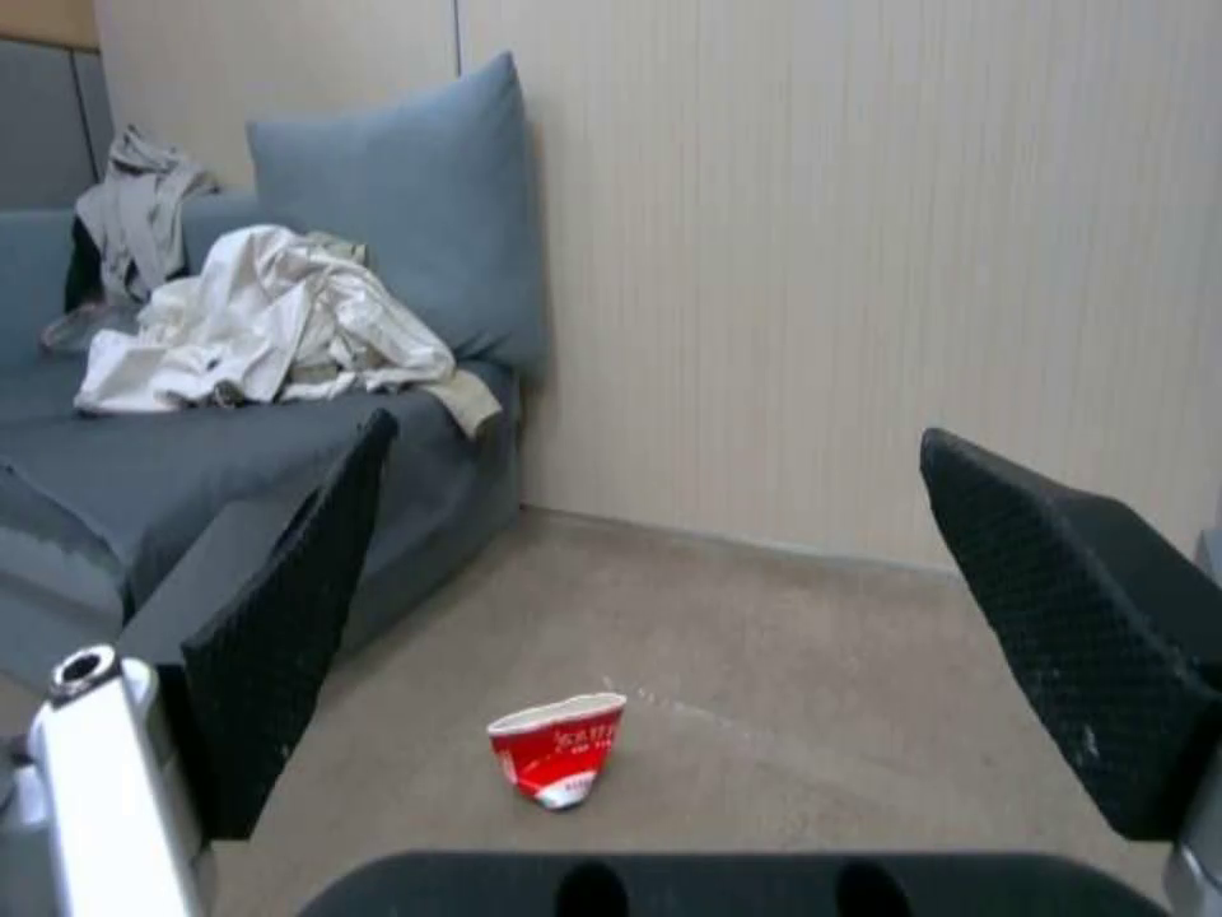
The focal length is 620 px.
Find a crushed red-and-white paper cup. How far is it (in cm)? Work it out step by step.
Location: (558, 753)
Opposite edges: (503, 769), (615, 740)
Size in pixels = √((615 − 503)² + (769 − 740)²) = 116 px
True size ≈ 13.1 cm
Depth = focal length × true size / size in pixels = 620 × 13.1 / 116 = 70.0 cm
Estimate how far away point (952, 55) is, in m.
0.901
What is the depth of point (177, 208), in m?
1.450
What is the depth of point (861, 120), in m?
0.966
